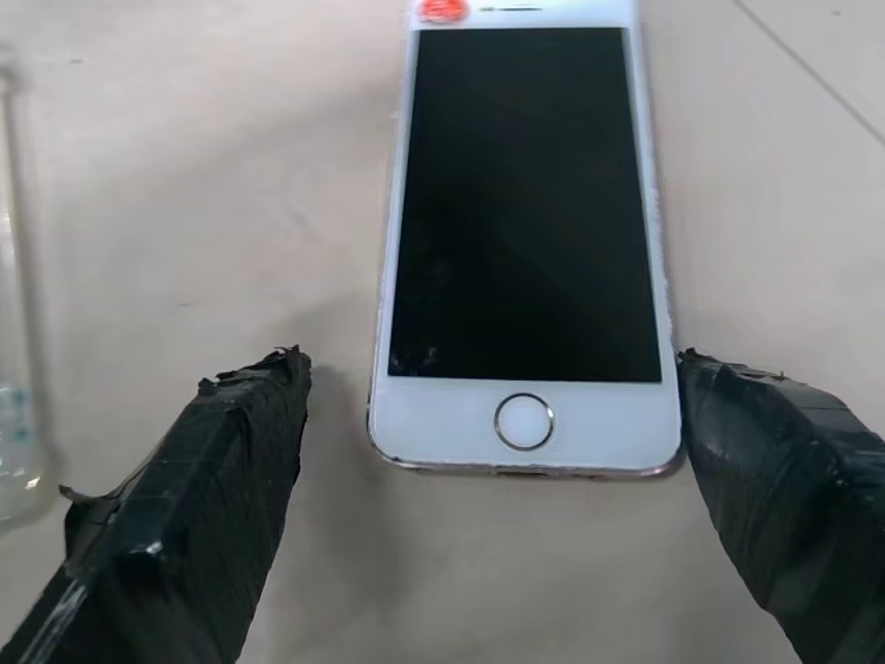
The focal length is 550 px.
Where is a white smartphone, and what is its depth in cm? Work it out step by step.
Position in the image: (523, 352)
Endpoints: (386, 237), (658, 237)
Size in pixels = 658 - 386 = 272 px
True size ≈ 5.3 cm
Depth = focal length * true size / size in pixels = 550 * 5.3 / 272 = 10.7 cm
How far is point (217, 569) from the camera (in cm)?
6.3
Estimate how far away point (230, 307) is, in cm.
11.3
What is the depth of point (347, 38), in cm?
13.5
